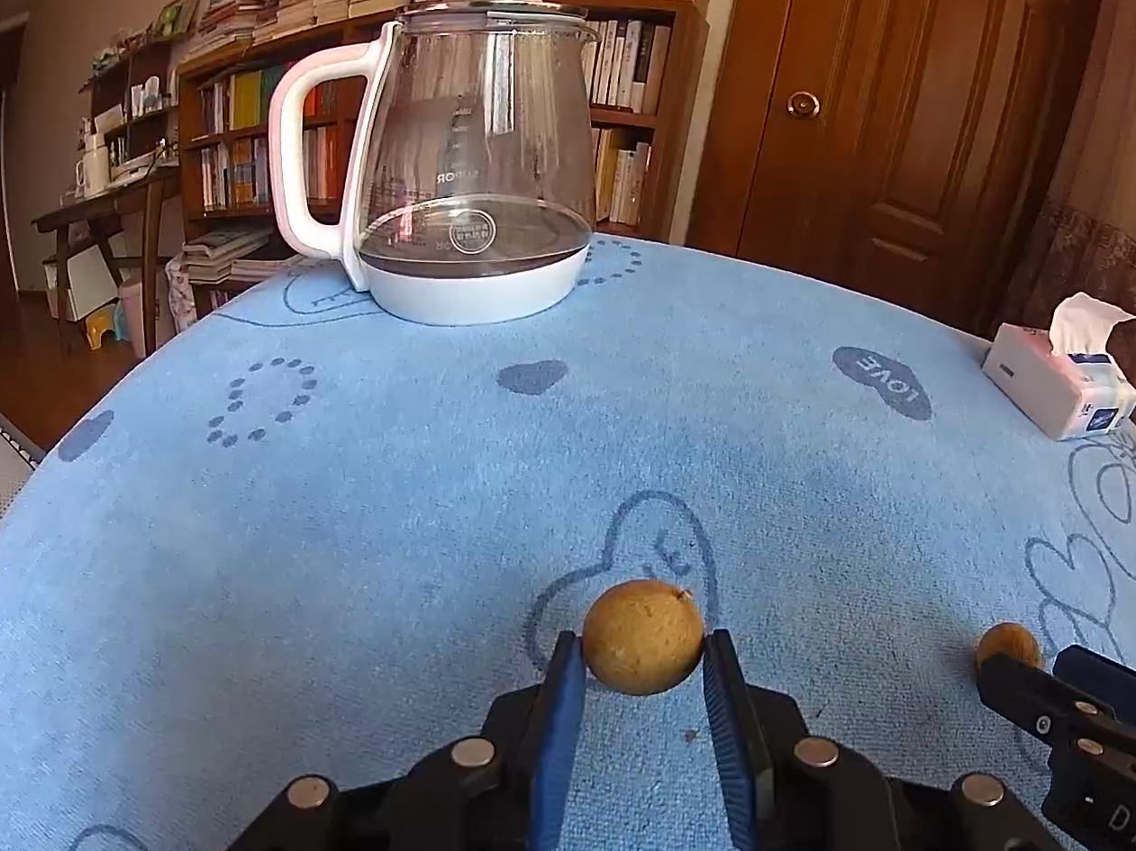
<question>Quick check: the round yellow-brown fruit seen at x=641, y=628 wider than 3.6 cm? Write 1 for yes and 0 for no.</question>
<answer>0</answer>
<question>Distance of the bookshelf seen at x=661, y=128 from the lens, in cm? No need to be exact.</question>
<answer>The bookshelf seen at x=661, y=128 appears at a camera distance of 92 cm.</answer>
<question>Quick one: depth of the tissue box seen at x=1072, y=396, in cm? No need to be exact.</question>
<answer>The distance from the camera to the tissue box seen at x=1072, y=396 is 29 cm.</answer>
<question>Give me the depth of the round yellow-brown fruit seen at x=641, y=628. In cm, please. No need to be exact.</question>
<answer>From the lens, the round yellow-brown fruit seen at x=641, y=628 is about 11 cm away.</answer>
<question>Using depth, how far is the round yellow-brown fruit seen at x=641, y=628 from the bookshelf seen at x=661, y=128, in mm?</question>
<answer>Going straight from the round yellow-brown fruit seen at x=641, y=628 to the bookshelf seen at x=661, y=128 covers 1128 mm.</answer>
